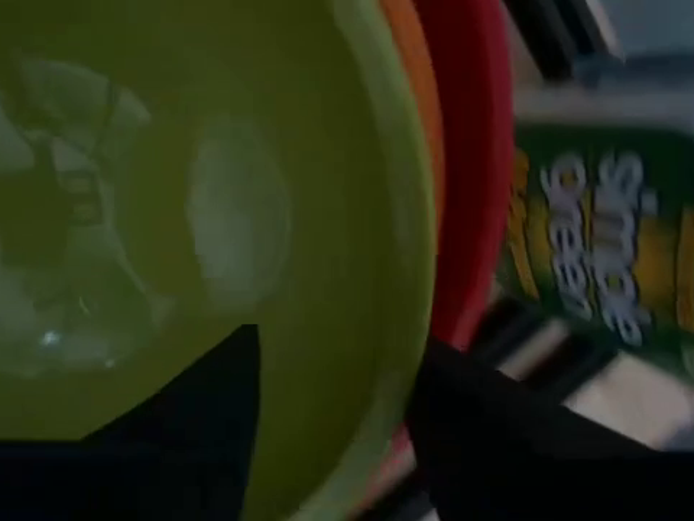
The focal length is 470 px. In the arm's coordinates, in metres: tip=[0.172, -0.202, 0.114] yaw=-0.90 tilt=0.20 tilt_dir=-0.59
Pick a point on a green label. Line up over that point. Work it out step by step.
Green label: pixel (607, 248)
Going straight down, the gripper lands at: (310, 319)
Gap right in the picture: about 0.105 m
Gap up in the picture: about 0.010 m
Picture right, in the arm's axes = (cos(yaw), sin(yaw)) = (cos(-0.90), sin(-0.90)) = (0.622, -0.783)
Picture up, in the arm's axes = (-sin(yaw), cos(yaw)) = (0.783, 0.622)
Move = gap right * picture right + gap up * picture up = 0.105 * (0.622, -0.783) + 0.010 * (0.783, 0.622) = (0.073, -0.076) m
Target = tip + move = (0.172, -0.202) + (0.073, -0.076) = (0.245, -0.278) m
Distance to move = sqrt(0.073^2 + (-0.076)^2) = 0.105 m
Lined up to begin with (within 0.02 m)? 0.105 >= 0.02, so no
